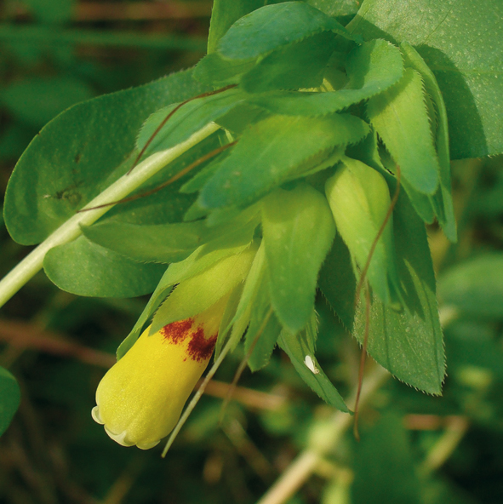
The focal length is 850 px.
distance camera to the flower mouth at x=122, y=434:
86 millimeters
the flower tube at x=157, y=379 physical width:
8 millimeters
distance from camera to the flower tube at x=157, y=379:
86 millimeters
